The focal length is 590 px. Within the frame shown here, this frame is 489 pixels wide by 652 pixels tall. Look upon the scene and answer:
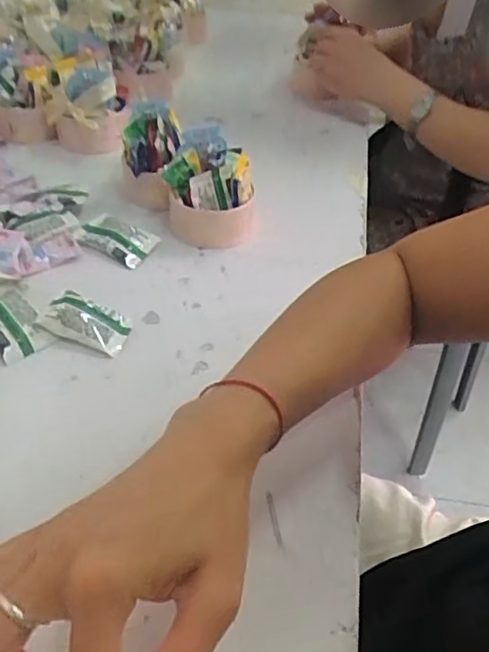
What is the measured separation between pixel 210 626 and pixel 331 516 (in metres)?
0.15

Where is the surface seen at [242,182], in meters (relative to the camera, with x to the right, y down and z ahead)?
(-0.002, -0.130, 0.545)

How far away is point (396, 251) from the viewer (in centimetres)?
40.3

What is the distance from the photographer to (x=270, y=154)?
769mm

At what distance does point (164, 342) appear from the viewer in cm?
47.6

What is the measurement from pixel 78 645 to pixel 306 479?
19.4 cm

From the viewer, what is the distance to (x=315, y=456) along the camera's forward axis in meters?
0.40

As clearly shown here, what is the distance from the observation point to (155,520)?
0.24 metres

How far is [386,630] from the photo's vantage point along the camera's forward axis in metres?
0.43

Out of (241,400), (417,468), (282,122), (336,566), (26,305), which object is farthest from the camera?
(417,468)

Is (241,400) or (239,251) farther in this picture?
(239,251)

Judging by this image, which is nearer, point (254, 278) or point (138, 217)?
point (254, 278)

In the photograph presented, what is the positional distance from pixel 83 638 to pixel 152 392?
0.735 ft

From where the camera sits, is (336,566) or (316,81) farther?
(316,81)

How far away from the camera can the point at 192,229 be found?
1.877ft

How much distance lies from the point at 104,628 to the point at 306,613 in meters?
0.14

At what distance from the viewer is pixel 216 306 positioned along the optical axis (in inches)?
20.06

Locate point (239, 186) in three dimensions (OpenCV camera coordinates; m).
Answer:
(-0.005, -0.126, 0.543)

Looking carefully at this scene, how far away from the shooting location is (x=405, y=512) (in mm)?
561

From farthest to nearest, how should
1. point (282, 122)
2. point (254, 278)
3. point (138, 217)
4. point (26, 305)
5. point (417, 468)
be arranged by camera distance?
1. point (417, 468)
2. point (282, 122)
3. point (138, 217)
4. point (254, 278)
5. point (26, 305)

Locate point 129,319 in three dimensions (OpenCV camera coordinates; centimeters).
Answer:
(-9.4, -0.5, 48.9)

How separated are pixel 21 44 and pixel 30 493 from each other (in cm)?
71.7

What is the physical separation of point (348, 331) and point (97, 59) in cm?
62.2
